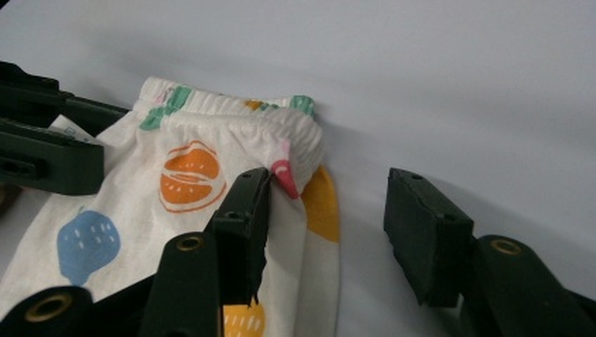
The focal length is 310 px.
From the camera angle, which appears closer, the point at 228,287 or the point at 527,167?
the point at 228,287

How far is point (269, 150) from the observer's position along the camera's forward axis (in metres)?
0.103

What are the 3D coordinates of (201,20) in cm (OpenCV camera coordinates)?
(-7.0, -10.8, 22.3)

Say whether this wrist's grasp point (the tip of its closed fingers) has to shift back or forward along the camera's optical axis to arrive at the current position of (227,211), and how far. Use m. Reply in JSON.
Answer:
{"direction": "back", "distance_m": 0.042}

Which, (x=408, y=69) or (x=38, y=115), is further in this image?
(x=38, y=115)

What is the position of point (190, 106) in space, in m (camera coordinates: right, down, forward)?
(-0.046, -0.027, 0.131)

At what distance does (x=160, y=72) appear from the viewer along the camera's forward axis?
209 millimetres

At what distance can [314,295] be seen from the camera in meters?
0.108

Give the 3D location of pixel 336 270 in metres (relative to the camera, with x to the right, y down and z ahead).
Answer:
(0.014, 0.037, 0.110)

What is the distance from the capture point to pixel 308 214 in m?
0.123

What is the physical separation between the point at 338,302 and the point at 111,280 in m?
0.085

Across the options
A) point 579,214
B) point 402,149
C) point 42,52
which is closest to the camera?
point 579,214

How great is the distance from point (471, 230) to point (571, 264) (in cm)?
5.0

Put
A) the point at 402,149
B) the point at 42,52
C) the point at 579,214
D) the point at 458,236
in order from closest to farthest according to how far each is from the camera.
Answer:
the point at 458,236 → the point at 579,214 → the point at 402,149 → the point at 42,52

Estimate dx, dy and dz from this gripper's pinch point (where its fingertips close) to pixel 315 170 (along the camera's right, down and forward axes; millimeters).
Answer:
(-1, -6, 14)

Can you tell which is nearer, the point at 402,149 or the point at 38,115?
the point at 402,149

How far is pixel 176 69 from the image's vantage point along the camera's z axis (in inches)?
8.03

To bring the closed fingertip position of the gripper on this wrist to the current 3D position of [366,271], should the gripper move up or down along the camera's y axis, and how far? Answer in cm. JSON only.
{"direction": "down", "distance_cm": 3.0}

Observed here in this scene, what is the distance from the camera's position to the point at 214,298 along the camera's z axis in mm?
50

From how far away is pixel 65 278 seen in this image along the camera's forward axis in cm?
11.8

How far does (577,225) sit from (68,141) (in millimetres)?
175

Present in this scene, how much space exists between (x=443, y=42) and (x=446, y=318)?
11.6 cm

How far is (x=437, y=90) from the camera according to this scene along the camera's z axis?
0.130 metres

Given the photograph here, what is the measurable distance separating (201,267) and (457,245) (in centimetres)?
5.4

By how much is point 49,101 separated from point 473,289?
0.669ft

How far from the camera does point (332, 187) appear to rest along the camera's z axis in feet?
0.407

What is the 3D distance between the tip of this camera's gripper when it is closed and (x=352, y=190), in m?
0.017
